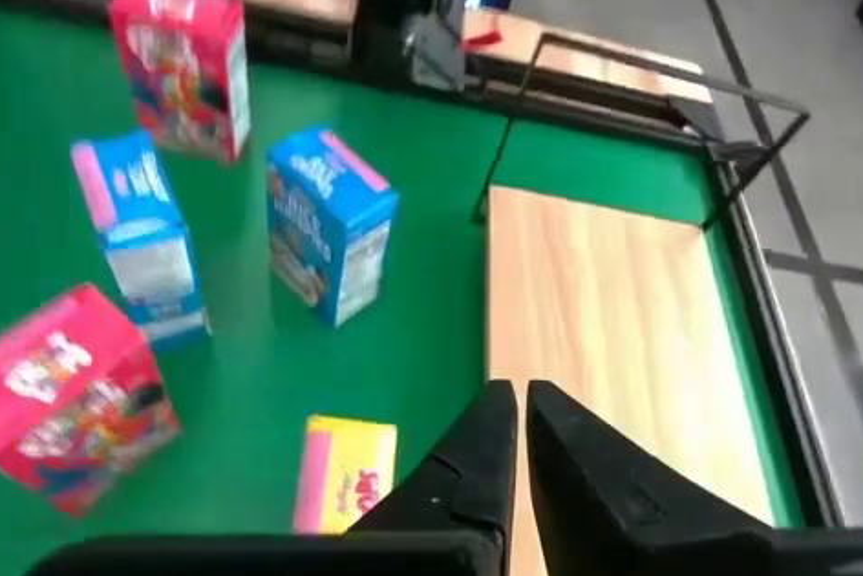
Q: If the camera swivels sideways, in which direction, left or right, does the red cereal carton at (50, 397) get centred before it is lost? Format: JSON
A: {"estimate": "left"}
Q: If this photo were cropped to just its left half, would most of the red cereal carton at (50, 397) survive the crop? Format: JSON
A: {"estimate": "yes"}
